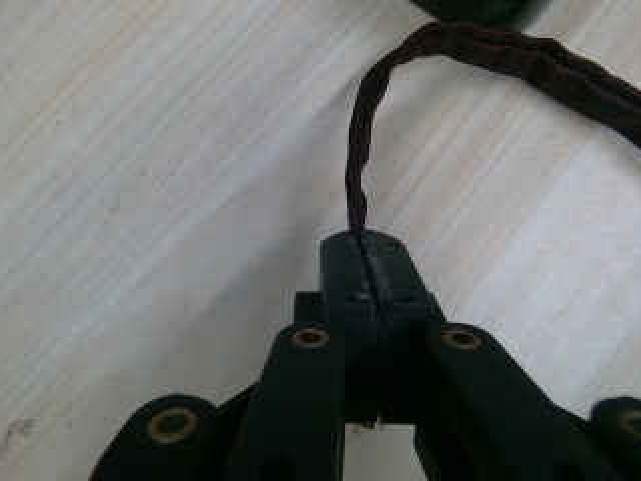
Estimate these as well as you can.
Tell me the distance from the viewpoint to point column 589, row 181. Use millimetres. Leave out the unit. 130
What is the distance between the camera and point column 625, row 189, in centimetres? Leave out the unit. 13.0
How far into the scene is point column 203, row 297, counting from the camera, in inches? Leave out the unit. 5.0
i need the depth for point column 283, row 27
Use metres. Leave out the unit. 0.136
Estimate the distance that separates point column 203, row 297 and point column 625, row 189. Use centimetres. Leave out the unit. 13.0
